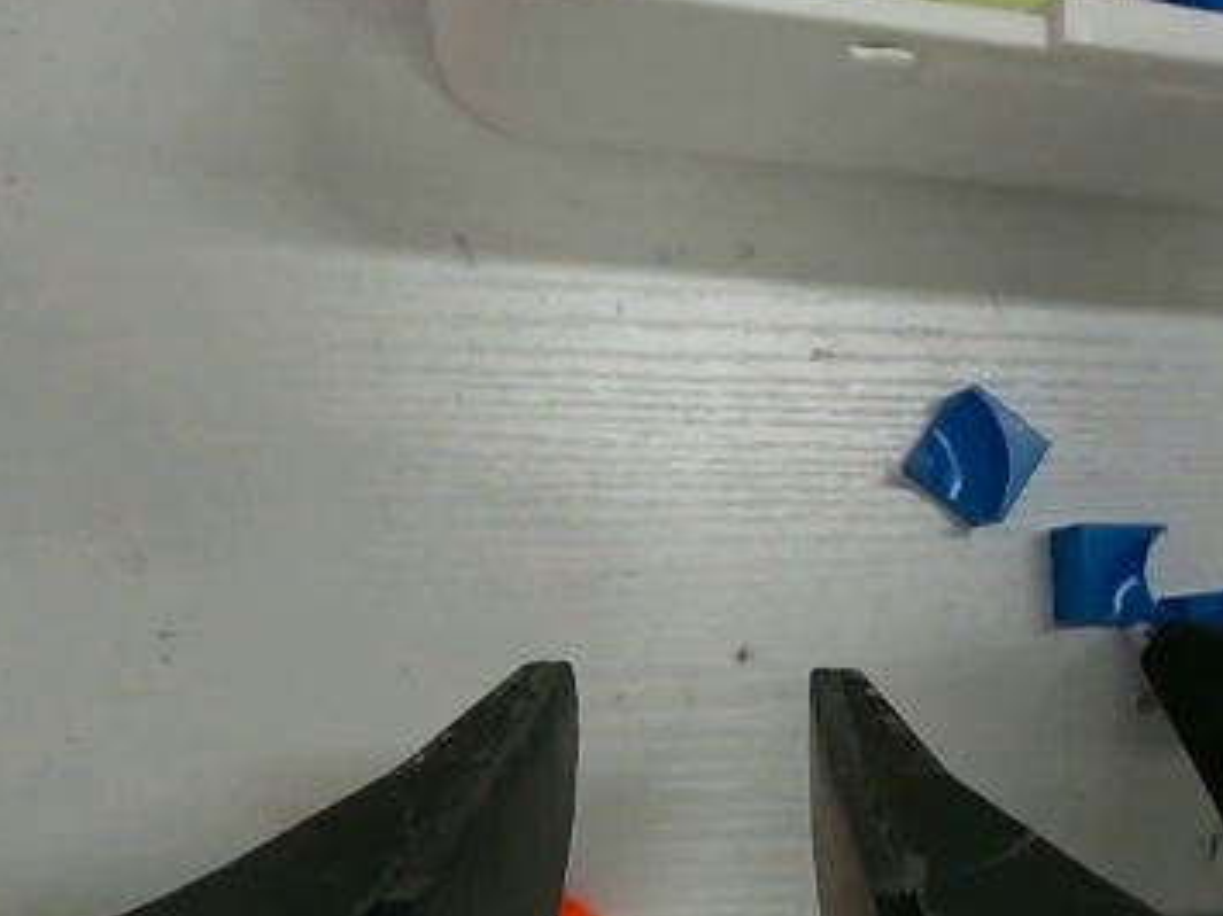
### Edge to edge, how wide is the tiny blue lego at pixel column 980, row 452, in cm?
1.7

